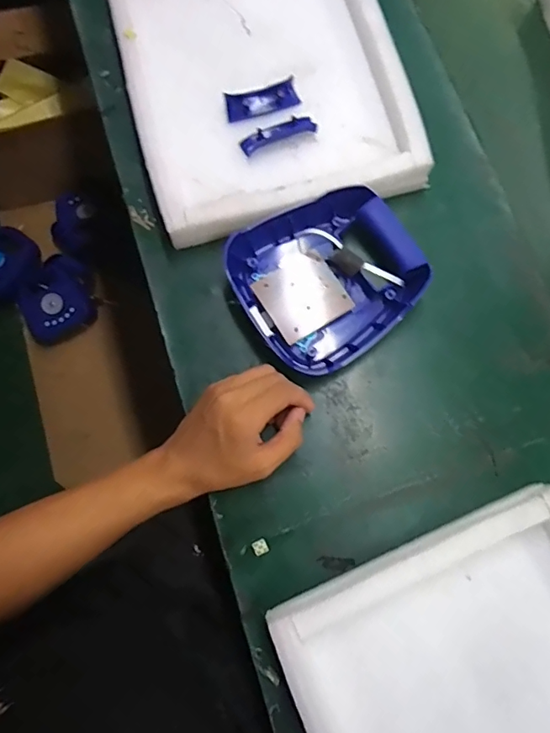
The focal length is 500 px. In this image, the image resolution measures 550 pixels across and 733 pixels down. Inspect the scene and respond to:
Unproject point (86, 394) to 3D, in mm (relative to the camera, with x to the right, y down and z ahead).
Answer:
(-497, 74, 1307)

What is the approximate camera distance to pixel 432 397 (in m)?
0.510

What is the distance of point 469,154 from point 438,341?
22.2cm

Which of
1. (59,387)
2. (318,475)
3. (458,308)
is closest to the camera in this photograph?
(318,475)

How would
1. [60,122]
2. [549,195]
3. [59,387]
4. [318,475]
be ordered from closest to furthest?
[318,475]
[549,195]
[60,122]
[59,387]

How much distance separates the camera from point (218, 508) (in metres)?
0.478

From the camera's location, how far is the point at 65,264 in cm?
129.2

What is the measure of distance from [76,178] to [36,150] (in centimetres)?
10.6

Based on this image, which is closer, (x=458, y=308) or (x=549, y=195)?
(x=458, y=308)

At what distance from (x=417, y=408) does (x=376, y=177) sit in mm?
241

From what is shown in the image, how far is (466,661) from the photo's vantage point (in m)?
0.440

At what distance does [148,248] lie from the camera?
541 mm

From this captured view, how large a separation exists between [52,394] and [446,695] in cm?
112.0

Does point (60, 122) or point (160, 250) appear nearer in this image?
point (160, 250)

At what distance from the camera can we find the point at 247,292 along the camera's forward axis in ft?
1.664

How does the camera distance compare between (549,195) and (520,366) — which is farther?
(549,195)

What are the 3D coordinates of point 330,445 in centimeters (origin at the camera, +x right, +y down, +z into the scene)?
(5.5, 7.7, 48.8)

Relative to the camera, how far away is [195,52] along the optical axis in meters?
0.554

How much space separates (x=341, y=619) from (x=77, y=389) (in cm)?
105.9

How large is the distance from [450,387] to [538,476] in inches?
4.68

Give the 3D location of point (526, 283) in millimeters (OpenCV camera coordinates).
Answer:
(273, -90, 538)

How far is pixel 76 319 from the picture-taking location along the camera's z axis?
1.238 metres

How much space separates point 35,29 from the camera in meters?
1.162
